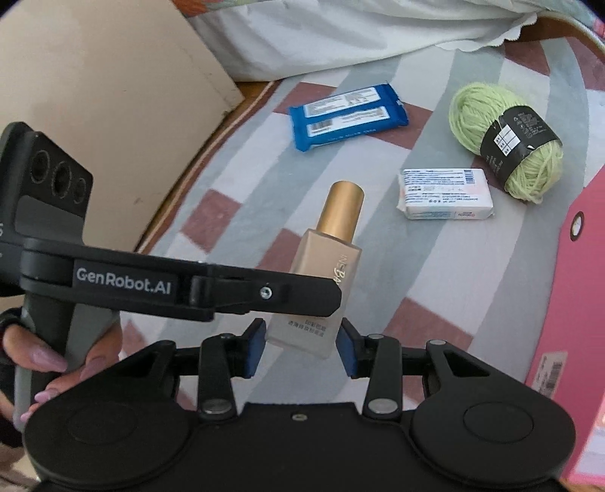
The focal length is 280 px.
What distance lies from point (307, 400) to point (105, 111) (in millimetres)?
377

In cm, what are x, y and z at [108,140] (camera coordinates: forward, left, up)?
(26.1, 23.1, 14.6)

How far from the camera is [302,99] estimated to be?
1.110 ft

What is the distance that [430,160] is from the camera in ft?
0.811

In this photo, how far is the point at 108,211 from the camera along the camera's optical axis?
304mm

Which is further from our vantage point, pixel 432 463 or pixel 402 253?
pixel 402 253

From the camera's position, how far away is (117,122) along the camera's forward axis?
0.258 metres

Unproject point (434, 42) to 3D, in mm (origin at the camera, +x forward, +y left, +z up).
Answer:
(252, -177, 286)

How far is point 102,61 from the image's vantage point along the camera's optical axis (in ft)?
0.647

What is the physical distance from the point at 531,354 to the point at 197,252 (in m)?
0.353

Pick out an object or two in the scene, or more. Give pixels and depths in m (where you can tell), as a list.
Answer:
- blue wipes pack (346,115): 0.282 m
- gold cap (341,211): 0.140 m
- white soap packet (444,193): 0.211 m
- pink box (574,287)
- green yarn ball (507,139): 0.166 m
- beige board (106,94): 0.226 m

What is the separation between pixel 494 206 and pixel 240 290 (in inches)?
9.27

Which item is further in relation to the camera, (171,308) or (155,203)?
(155,203)

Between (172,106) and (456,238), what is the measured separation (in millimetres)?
371

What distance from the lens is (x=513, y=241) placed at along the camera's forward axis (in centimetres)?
19.5

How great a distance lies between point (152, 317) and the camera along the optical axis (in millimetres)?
311

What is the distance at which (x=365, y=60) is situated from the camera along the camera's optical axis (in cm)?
30.5

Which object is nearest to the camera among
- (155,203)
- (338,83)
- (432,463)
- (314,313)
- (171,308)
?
(432,463)
